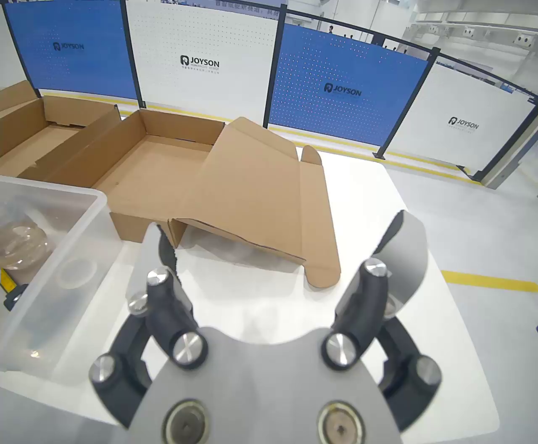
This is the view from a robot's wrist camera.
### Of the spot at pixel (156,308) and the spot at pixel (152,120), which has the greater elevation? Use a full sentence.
Of the spot at pixel (156,308) and the spot at pixel (152,120), the spot at pixel (156,308) is higher.

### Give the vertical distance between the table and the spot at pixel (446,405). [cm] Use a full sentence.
Relative to the table, the height of the spot at pixel (446,405) is 0.0 centimetres.

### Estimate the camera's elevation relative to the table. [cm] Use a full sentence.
The camera is 28.4 centimetres above the table.

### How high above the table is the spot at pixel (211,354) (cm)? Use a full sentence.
Relative to the table, the height of the spot at pixel (211,354) is 21.1 centimetres.

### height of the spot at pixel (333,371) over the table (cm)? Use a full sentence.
The spot at pixel (333,371) is 21.8 centimetres above the table.

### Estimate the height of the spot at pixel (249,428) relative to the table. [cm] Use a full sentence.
Relative to the table, the height of the spot at pixel (249,428) is 21.6 centimetres.

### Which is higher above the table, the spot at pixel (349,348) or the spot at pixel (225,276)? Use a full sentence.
Of the spot at pixel (349,348) and the spot at pixel (225,276), the spot at pixel (349,348) is higher.

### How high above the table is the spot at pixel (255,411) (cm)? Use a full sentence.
Measured up from the table, the spot at pixel (255,411) is at 21.6 centimetres.

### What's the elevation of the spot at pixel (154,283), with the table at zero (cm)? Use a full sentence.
The spot at pixel (154,283) is 20.2 centimetres above the table.

